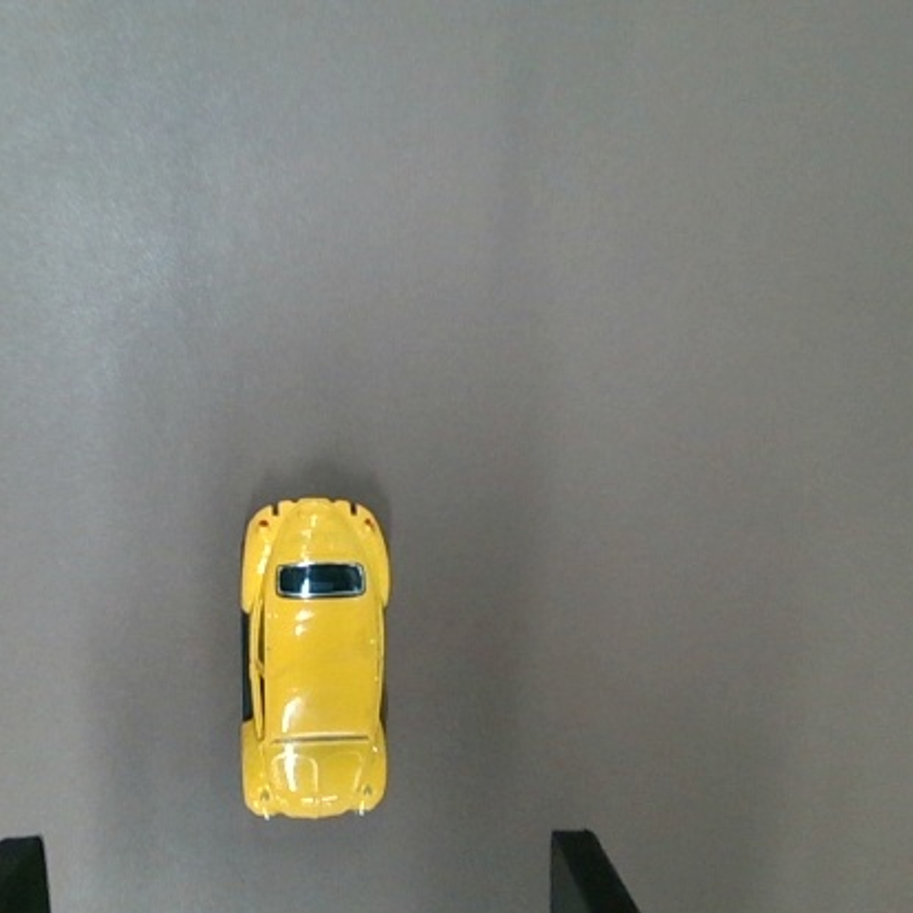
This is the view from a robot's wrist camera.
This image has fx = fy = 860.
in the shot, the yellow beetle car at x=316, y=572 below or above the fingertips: Above.
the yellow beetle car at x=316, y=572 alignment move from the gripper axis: 1 mm to the left, 36 mm up.
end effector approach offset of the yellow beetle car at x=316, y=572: 101 mm.
